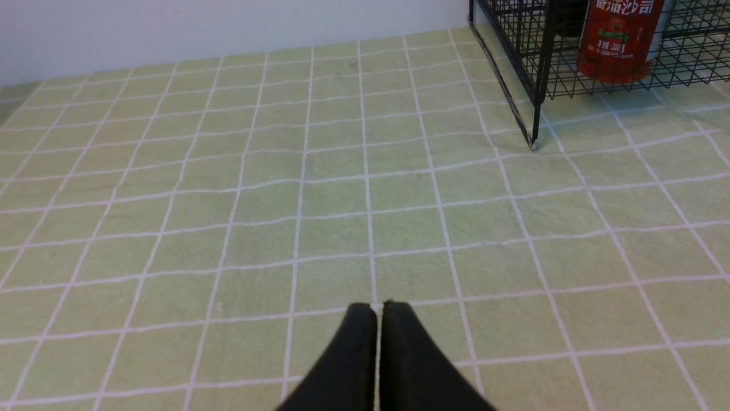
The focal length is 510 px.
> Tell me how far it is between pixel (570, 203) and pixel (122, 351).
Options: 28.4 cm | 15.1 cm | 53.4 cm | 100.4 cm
28.4 cm
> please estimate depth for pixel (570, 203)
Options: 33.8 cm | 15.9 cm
33.8 cm
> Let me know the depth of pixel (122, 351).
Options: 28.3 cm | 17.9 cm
28.3 cm
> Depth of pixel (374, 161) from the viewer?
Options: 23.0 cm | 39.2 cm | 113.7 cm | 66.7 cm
39.2 cm
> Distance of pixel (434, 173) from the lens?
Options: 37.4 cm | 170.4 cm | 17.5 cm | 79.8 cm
37.4 cm
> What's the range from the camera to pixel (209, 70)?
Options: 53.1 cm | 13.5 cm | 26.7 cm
53.1 cm
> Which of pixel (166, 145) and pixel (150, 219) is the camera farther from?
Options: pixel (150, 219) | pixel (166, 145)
pixel (166, 145)
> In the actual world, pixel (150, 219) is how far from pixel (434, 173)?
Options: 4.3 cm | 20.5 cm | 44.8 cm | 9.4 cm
20.5 cm
